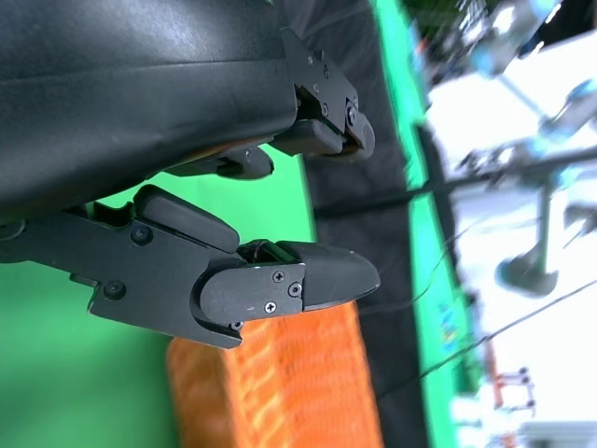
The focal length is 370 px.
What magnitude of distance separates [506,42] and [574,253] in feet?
3.118

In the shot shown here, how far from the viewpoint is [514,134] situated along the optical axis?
1.677m

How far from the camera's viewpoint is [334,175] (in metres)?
0.854

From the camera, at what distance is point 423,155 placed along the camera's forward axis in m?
1.061

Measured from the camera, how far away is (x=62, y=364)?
19.9 cm

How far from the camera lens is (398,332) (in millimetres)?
805

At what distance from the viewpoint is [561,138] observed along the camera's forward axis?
1328 millimetres

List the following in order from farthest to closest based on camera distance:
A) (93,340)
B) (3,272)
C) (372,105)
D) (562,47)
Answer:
1. (562,47)
2. (372,105)
3. (93,340)
4. (3,272)

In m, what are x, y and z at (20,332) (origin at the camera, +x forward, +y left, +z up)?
(0.186, 0.146, -0.055)

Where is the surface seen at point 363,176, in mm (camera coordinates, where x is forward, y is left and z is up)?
(819, -132, 108)

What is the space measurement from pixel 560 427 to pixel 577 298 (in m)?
0.620

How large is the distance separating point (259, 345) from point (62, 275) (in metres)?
0.185

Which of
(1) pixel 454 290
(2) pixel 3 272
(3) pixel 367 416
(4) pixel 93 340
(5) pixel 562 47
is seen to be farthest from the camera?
(5) pixel 562 47

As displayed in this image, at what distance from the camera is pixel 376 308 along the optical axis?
0.824 m

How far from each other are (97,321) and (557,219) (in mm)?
1339

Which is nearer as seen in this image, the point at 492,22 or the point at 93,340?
the point at 93,340

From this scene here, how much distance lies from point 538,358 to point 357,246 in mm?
1399

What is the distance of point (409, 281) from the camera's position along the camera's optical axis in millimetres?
798

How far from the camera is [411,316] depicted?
2.609 ft

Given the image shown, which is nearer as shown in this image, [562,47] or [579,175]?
[579,175]

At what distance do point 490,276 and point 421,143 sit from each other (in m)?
0.975

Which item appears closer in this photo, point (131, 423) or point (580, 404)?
point (131, 423)

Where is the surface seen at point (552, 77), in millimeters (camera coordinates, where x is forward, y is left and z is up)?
(1618, -1116, 666)
